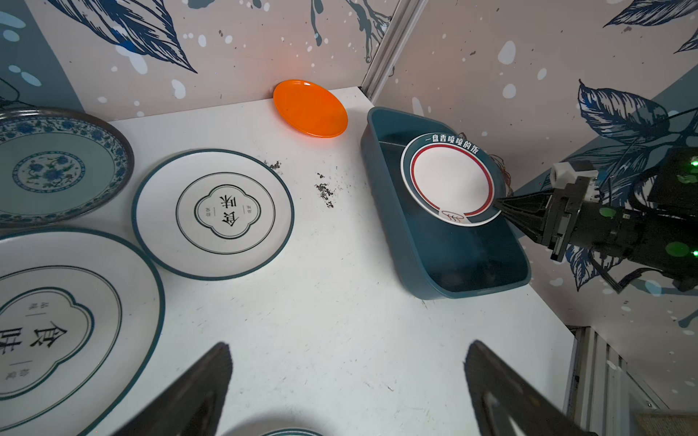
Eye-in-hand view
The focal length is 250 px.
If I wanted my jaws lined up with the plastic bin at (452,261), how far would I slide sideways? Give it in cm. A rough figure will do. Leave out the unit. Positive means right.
20
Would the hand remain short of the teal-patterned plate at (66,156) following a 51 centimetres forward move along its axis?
no
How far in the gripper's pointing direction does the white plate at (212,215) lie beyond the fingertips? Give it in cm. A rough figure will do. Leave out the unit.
23
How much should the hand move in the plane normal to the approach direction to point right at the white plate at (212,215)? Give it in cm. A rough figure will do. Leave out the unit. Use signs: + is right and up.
[-17, -6]
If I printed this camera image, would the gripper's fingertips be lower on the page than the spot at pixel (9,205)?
yes
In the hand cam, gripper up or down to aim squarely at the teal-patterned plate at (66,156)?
up
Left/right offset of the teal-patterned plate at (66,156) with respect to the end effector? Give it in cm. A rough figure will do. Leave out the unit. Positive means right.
-32
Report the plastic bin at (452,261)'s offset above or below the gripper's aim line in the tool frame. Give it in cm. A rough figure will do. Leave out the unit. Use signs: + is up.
-19
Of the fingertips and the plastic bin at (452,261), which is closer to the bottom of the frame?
the fingertips
